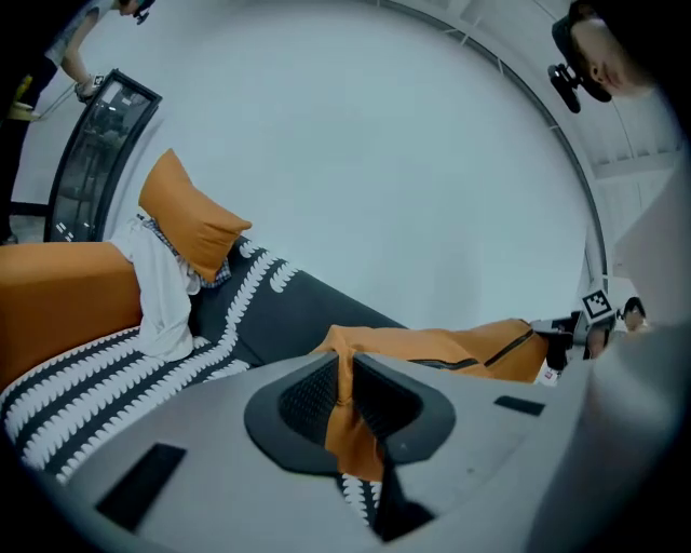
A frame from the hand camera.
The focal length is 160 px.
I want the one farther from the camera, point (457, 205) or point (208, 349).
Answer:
Point (457, 205).
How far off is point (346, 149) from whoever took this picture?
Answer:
Around 48.2 cm.
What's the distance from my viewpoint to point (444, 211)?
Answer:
Around 51.9 cm.
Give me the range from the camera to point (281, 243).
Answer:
Around 49.9 cm.
